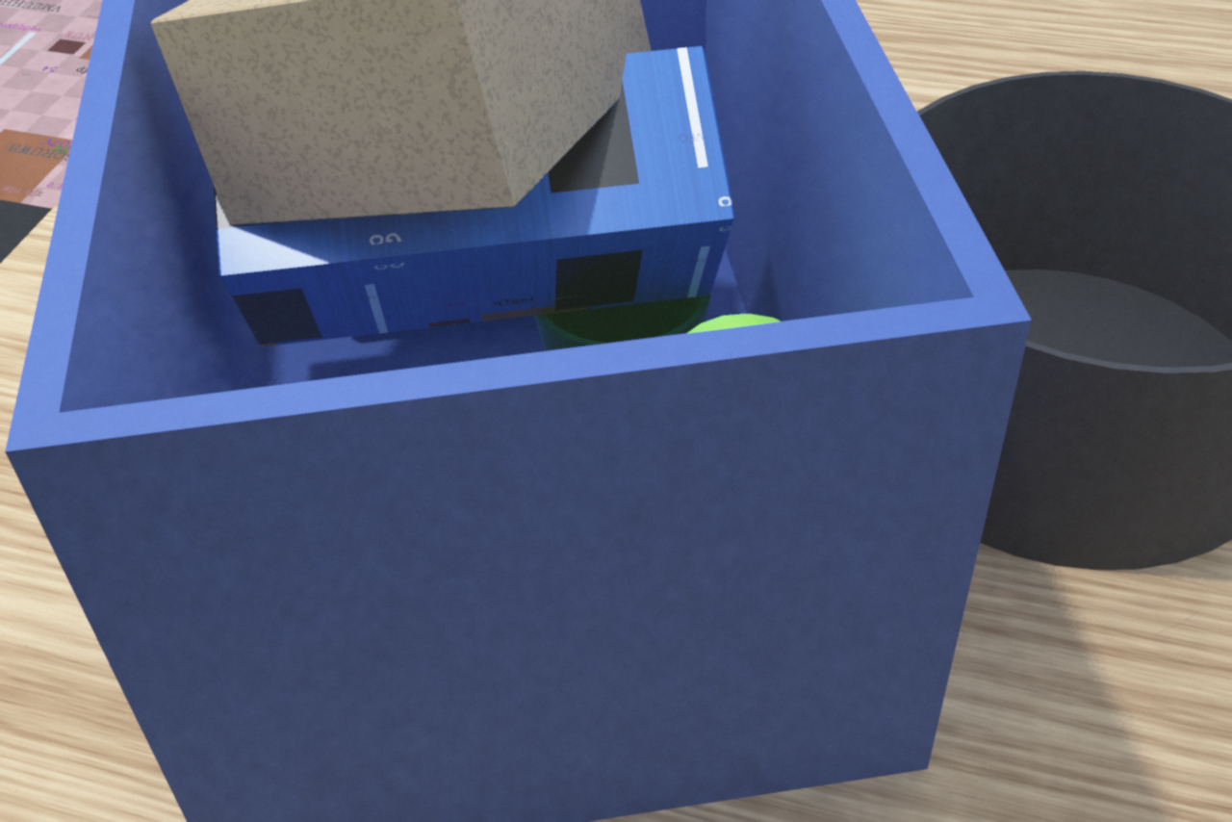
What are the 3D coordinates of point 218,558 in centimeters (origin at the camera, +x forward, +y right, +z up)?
(38.4, -10.8, -4.0)

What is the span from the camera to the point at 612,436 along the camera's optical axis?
1.226ft

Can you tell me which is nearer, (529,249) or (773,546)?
(773,546)

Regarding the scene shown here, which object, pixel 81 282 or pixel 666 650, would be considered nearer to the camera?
pixel 81 282

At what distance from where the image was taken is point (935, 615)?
1.488 ft

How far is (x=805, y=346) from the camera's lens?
363mm

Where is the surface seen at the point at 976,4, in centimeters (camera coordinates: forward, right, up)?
(91.3, 23.3, 26.2)

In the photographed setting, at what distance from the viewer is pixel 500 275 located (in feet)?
1.775

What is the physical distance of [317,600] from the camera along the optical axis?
15.83 inches

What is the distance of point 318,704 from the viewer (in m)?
0.437

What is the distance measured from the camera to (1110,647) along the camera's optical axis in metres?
0.558

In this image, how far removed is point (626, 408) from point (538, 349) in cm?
32.4

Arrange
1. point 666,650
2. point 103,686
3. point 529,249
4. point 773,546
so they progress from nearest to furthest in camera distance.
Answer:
point 773,546
point 666,650
point 529,249
point 103,686

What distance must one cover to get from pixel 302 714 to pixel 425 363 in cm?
27.1

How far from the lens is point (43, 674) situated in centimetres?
56.5

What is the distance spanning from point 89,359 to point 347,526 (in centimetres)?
8.5

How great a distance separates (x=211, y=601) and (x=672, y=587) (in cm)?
13.3

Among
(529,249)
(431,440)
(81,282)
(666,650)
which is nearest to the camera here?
(431,440)

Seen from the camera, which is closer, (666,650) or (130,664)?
(130,664)

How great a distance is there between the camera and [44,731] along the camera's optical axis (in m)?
0.546

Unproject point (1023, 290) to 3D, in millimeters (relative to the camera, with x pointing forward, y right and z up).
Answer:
(705, 203, 60)

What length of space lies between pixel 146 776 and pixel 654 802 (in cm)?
19.1

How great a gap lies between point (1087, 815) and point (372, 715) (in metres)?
0.258
